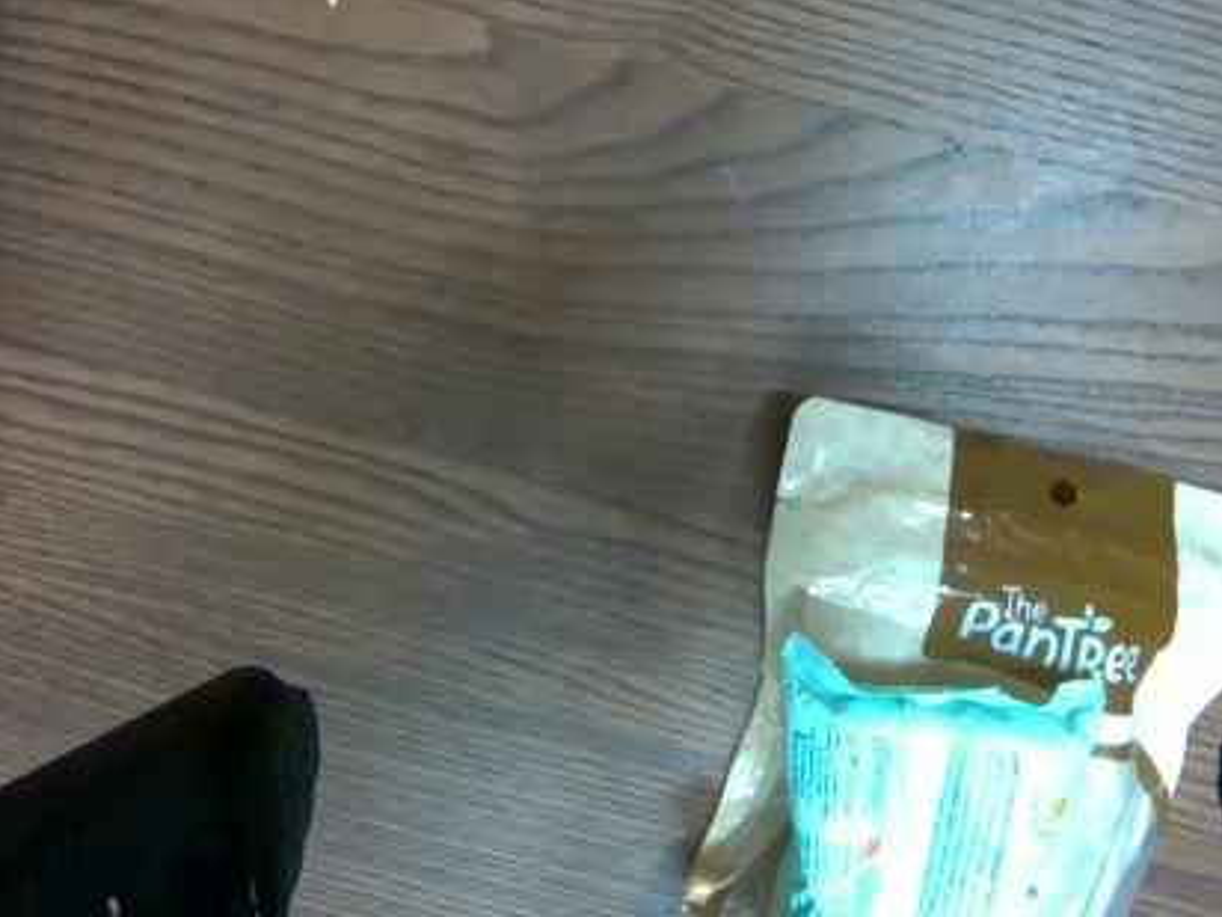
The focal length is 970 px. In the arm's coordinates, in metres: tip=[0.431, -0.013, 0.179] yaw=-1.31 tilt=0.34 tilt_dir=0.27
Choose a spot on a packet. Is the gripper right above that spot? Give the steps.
Packet: at (1001, 574)
Going straight down, the gripper lands at: (755, 425)
Error right in the picture ≈ 0.063 m
Error up in the picture ≈ -0.031 m
Picture right, in the arm's axes = (cos(yaw), sin(yaw)) = (cos(-1.31), sin(-1.31)) = (0.258, -0.966)
Picture up, in the arm's axes = (-sin(yaw), cos(yaw)) = (0.966, 0.258)
Move = error right * picture right + error up * picture up = 0.063 * (0.258, -0.966) + (-0.031) * (0.966, 0.258) = (-0.014, -0.069) m
New position = tip + move = (0.431, -0.013) + (-0.014, -0.069) = (0.417, -0.082) m
Distance to move = sqrt((-0.014)^2 + (-0.069)^2) = 0.070 m
Lined up (within 0.02 m)? 0.070 >= 0.02, so no
